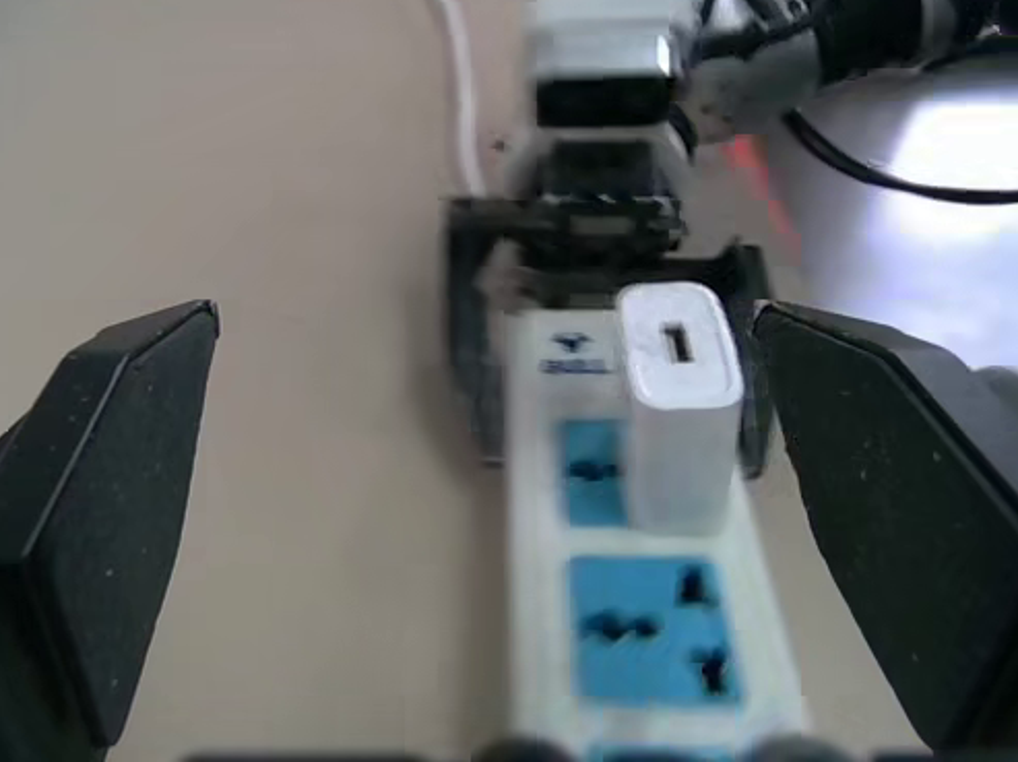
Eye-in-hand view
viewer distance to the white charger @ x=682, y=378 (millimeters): 181
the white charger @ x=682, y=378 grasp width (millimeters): 24
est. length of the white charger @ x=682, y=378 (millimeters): 61
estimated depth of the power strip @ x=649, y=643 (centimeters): 18.0
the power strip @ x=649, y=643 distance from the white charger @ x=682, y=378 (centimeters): 5.9
